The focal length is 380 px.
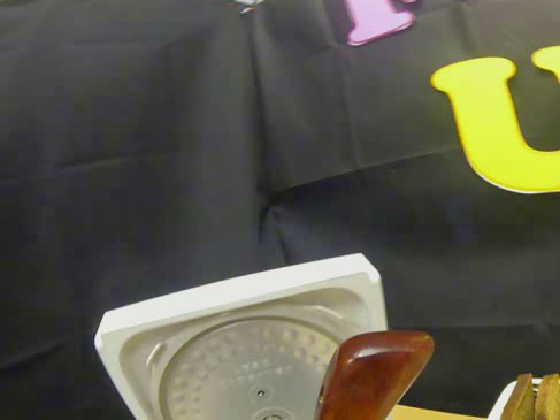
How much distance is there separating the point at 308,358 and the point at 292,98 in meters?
0.86

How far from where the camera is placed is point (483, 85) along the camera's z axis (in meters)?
0.61

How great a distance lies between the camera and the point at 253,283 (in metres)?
0.29

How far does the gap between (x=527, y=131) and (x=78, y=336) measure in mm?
1117

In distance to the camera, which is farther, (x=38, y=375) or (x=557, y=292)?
(x=38, y=375)

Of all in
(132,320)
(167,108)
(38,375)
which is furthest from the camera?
(167,108)

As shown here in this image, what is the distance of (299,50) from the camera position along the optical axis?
0.97 metres

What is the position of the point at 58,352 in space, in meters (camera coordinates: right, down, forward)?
(-0.632, 0.389, 0.823)

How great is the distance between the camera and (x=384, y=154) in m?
0.81

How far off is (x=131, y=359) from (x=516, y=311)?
686 millimetres

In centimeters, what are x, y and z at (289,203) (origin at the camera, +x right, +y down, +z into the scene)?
(2.4, -2.2, 100.8)

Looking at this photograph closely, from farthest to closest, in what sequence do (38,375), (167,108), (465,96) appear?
(167,108) → (38,375) → (465,96)

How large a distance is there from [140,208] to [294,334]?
74.9cm

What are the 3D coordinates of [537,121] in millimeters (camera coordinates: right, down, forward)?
(455, -220, 555)

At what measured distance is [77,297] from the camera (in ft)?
2.67

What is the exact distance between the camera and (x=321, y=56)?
0.92 m

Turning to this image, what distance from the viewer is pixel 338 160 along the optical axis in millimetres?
897

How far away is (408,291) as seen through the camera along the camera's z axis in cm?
75.4

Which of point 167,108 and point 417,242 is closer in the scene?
point 417,242

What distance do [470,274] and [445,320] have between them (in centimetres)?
12.9

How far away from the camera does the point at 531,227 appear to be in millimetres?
587

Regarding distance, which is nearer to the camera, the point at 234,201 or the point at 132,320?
the point at 132,320

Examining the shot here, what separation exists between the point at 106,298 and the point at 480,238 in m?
0.88
